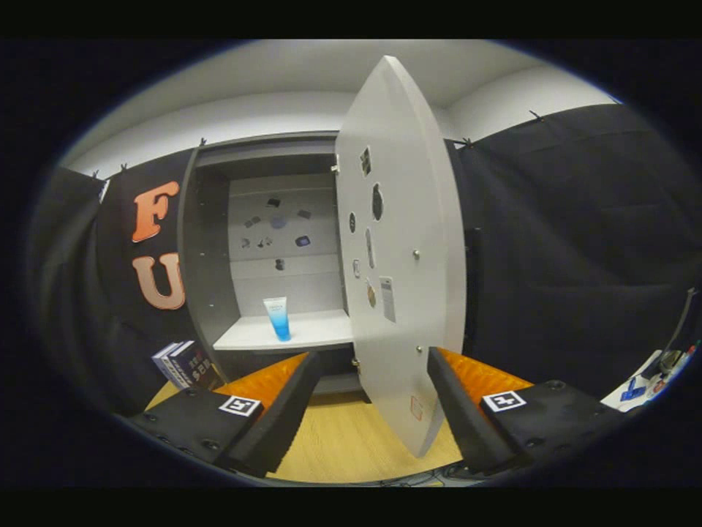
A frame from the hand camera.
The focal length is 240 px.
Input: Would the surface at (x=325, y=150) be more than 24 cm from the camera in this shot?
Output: yep
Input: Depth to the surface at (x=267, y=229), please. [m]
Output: roughly 0.754 m
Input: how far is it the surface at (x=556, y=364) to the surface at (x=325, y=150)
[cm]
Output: roughly 134.2 cm
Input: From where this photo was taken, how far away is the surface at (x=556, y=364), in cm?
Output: roughly 69.8 cm
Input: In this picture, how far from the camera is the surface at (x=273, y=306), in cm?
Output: roughly 50.8 cm
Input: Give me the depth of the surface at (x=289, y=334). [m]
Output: roughly 0.544 m
